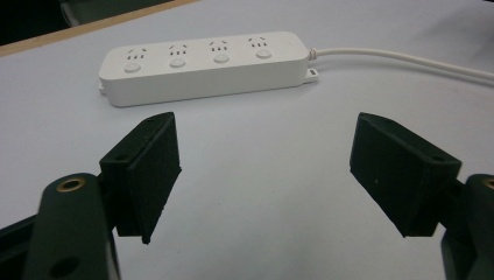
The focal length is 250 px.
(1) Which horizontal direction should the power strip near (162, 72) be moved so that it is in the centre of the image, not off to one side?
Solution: right
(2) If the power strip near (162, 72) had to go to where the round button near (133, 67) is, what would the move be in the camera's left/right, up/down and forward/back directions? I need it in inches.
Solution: left by 1.1 inches; up by 0.2 inches; forward by 0.1 inches
